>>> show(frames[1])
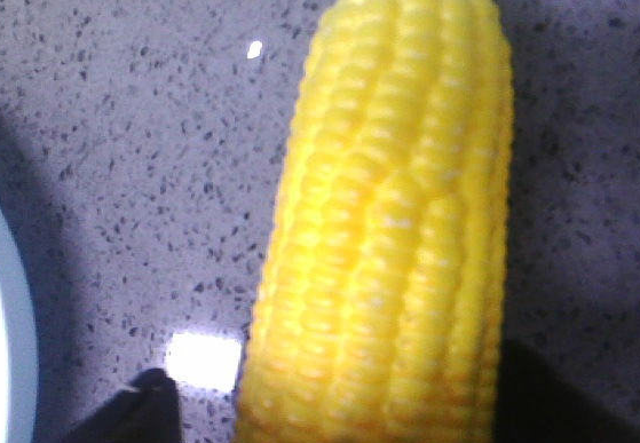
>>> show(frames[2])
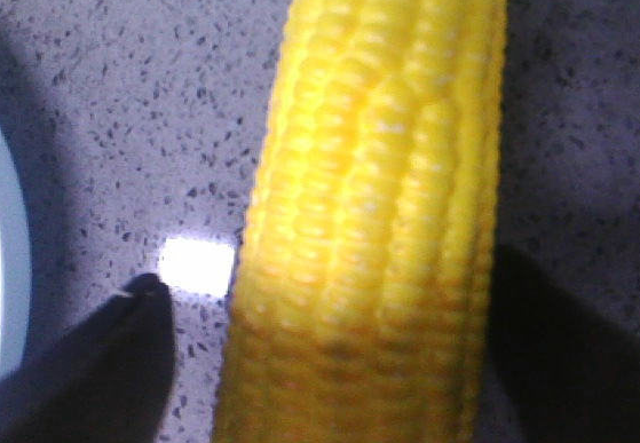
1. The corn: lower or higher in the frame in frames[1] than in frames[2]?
lower
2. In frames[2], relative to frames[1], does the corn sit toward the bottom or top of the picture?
top
